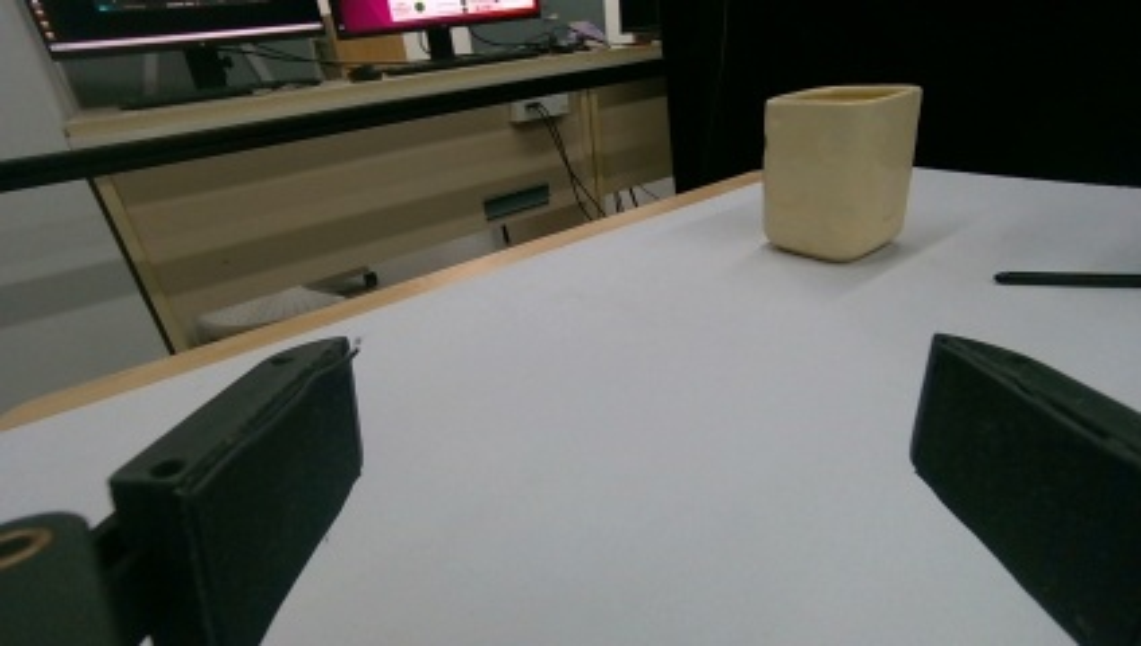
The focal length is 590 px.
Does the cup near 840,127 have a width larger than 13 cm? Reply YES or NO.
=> NO
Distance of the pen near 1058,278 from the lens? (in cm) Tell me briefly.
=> The depth of the pen near 1058,278 is 34.8 cm.
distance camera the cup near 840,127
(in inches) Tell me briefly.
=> Along the camera's viewing axis, the cup near 840,127 is 14.6 in out.
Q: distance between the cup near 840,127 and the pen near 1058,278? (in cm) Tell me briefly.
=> The distance of the cup near 840,127 from the pen near 1058,278 is about 15.8 cm.
